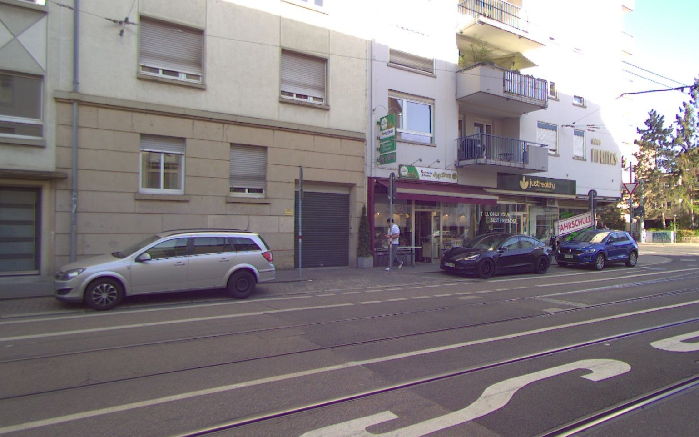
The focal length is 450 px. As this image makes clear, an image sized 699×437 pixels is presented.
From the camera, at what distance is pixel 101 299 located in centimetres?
922

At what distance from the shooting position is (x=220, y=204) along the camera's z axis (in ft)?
46.5

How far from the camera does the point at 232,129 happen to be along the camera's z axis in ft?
47.0

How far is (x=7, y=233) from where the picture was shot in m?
12.1

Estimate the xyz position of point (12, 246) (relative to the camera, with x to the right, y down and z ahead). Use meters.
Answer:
(-8.57, 0.69, 12.15)

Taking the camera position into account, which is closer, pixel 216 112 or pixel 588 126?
pixel 216 112

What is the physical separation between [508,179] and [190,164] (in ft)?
45.7

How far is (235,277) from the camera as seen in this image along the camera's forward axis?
10489mm

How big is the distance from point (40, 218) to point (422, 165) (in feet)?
40.9

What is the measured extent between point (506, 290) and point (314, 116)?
8907mm

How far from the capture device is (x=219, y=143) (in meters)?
14.1

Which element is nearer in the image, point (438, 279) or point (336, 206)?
point (438, 279)

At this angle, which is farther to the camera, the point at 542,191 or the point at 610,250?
the point at 542,191

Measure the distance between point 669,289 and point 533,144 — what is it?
34.0ft

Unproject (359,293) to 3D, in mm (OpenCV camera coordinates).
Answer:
(237, 1685, 10488)

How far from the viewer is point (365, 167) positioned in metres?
16.7

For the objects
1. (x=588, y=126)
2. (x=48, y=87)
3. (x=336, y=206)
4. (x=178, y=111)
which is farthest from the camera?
(x=588, y=126)

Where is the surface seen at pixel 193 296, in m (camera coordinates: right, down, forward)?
(-3.42, 1.67, 10.19)

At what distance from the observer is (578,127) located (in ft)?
76.7

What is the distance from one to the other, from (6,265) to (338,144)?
9964mm

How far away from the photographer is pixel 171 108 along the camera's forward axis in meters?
13.4

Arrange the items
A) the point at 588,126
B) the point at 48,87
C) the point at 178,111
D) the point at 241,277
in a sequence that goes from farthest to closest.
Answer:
the point at 588,126, the point at 178,111, the point at 48,87, the point at 241,277

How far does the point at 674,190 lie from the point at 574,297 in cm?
6793
